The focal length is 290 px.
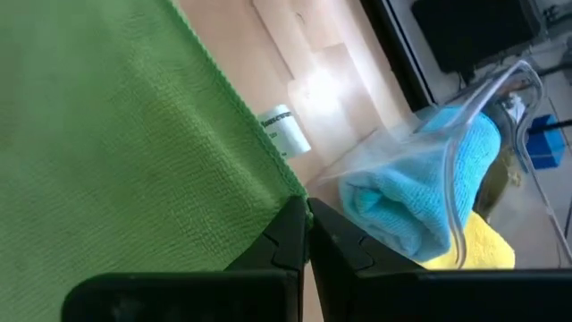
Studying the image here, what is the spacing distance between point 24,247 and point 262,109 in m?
0.136

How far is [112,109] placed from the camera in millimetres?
126

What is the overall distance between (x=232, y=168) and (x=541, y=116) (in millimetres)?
3676

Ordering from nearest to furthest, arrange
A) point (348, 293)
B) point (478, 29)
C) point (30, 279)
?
1. point (348, 293)
2. point (30, 279)
3. point (478, 29)

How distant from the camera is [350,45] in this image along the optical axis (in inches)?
10.28

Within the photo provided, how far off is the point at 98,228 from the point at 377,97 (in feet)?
0.778

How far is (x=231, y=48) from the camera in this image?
0.189 metres

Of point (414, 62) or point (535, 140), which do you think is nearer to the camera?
point (414, 62)

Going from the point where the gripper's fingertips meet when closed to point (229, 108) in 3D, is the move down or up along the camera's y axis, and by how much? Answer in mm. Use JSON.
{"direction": "up", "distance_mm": 41}

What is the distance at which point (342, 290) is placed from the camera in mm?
64

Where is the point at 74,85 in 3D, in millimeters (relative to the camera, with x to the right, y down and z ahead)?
(-92, -33, 126)

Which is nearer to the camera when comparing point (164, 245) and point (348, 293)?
point (348, 293)

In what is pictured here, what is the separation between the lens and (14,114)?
117 millimetres

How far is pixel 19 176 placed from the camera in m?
0.114

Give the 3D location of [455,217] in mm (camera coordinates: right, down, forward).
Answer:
(90, 30, 152)

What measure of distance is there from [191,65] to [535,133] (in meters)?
3.416

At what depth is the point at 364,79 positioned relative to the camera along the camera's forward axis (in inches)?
10.33

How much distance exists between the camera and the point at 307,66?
8.86 inches

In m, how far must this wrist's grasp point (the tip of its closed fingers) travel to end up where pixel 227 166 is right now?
0.039

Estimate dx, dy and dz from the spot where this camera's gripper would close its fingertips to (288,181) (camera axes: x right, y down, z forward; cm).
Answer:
(-0.9, -1.0, 0.9)

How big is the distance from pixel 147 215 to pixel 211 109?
52 millimetres

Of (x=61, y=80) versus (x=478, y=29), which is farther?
(x=478, y=29)

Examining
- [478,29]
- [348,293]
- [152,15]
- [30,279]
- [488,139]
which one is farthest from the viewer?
[478,29]

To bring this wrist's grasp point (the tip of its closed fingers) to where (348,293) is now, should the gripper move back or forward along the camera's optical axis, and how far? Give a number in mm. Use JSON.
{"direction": "back", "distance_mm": 49}

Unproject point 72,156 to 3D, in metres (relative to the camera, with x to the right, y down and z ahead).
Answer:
(-0.089, -0.002, 0.121)

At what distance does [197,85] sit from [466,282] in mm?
118

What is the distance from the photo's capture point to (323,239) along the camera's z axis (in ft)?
0.256
